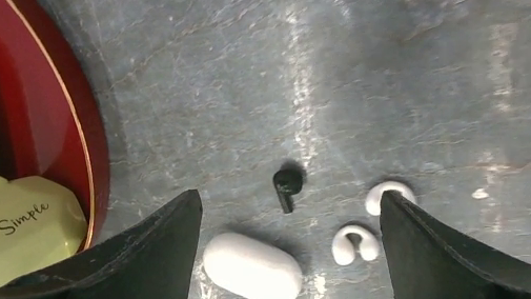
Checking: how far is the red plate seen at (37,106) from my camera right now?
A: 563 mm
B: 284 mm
B: 284 mm

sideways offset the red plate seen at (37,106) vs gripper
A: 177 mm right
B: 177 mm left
B: 177 mm left

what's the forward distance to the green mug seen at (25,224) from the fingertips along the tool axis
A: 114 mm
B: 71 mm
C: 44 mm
C: 44 mm

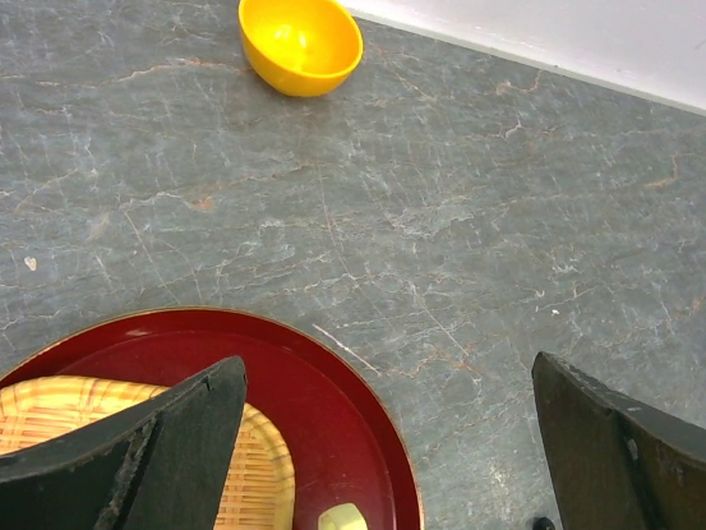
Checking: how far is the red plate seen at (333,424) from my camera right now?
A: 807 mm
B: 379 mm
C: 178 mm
B: 379 mm

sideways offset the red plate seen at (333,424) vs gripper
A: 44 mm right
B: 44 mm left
B: 44 mm left

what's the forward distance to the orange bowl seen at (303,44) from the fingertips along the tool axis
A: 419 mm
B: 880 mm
A: 419 mm

